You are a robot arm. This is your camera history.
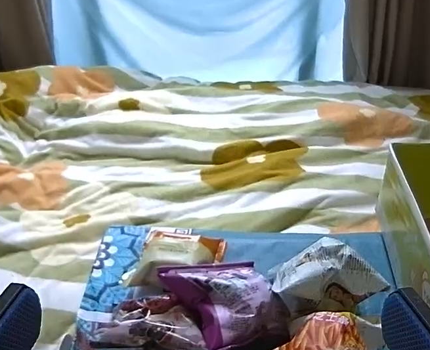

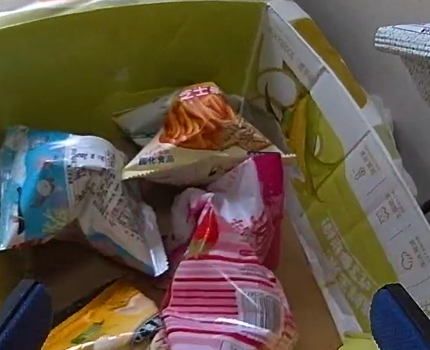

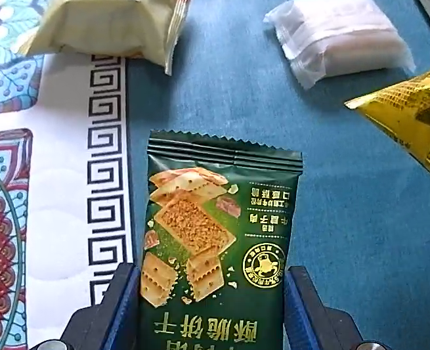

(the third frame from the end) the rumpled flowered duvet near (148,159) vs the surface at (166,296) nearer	The surface at (166,296).
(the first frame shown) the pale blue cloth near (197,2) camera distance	1477 millimetres.
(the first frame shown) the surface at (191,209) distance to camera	922 millimetres.
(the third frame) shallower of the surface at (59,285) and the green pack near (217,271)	The green pack near (217,271).
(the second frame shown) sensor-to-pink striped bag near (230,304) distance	209 millimetres.
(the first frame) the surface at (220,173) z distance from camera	1033 millimetres.
